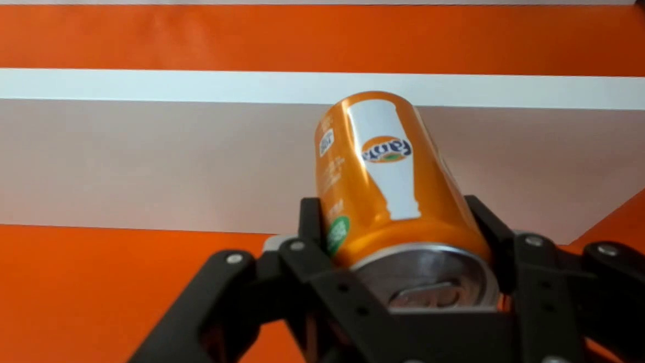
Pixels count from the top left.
What's the distance to point column 297, row 207 from the camera position (inches)?
13.7 inches.

Report the depth value at point column 388, row 263. Use inches.
4.8 inches.

For this photo, is point column 298, row 269 or point column 566, row 362 closer to the camera?
Point column 566, row 362.

In terms of distance to the camera, which is greater: point column 543, row 359 or point column 337, row 27?
Point column 337, row 27.

Next, the distance between point column 543, row 359 and point column 388, row 263. Use inches.
2.2 inches.

